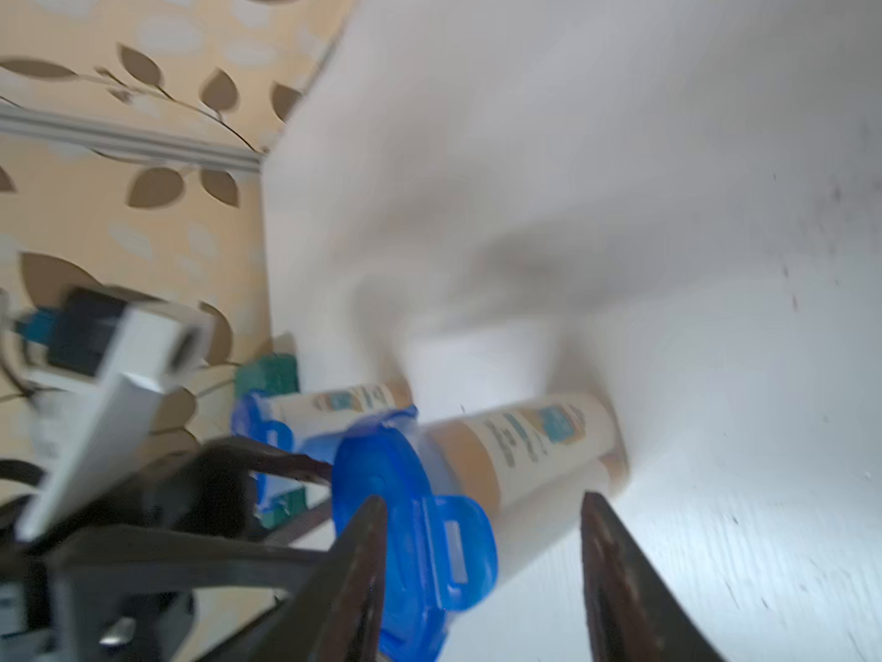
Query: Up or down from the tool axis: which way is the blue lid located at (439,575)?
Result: Down
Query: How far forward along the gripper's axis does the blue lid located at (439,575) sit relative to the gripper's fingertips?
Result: 3.5 centimeters
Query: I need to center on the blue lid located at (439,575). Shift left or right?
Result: Left
